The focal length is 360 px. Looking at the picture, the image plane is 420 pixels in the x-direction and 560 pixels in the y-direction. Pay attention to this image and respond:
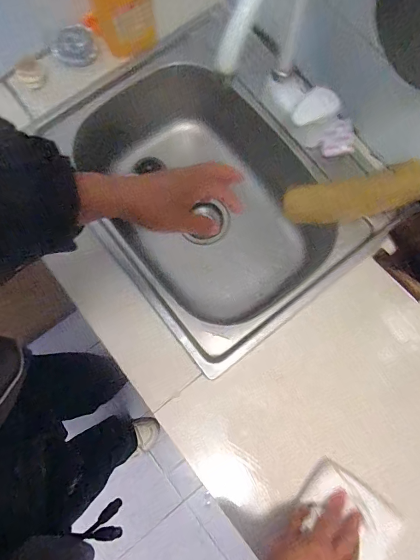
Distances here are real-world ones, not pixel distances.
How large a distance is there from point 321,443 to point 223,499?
16.3 cm

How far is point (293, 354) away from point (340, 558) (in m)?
0.258

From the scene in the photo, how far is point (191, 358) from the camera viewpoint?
21.20 inches

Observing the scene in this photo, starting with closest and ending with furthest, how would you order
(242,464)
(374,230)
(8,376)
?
(8,376) → (242,464) → (374,230)

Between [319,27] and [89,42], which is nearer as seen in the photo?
[319,27]

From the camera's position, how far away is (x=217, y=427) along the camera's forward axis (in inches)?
20.75

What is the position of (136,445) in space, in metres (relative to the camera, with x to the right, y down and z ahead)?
(-0.245, 0.551, 1.179)

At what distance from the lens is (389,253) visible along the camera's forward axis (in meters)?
0.579

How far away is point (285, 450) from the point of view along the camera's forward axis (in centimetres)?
51.4

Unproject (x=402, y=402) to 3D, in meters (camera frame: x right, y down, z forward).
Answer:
(0.343, 0.217, 0.628)

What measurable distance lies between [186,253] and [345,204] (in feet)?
1.026

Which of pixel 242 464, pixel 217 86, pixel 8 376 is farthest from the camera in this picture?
pixel 217 86

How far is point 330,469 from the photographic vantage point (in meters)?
0.506

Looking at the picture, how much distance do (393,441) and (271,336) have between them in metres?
0.306

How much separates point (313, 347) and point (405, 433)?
24.2 centimetres

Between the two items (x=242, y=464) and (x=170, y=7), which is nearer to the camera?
(x=242, y=464)

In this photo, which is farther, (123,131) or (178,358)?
(123,131)

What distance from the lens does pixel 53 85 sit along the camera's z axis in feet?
2.054

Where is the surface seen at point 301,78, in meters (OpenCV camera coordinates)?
(0.150, -0.330, 0.596)

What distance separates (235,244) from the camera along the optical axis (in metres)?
0.746

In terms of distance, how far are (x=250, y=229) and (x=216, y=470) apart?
0.454m

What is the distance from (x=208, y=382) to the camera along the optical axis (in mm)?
531

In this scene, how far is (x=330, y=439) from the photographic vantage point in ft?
1.710
